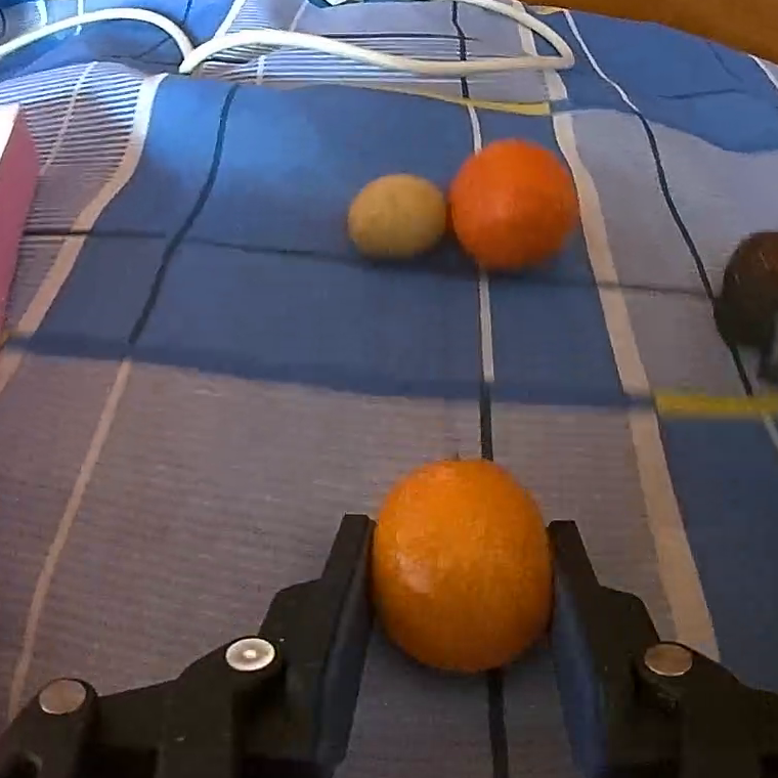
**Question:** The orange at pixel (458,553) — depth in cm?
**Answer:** That's 9.6 cm.

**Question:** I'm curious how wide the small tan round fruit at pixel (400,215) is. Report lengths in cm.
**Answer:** I'd put it at 2.8 cm.

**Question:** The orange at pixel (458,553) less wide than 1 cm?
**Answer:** No.

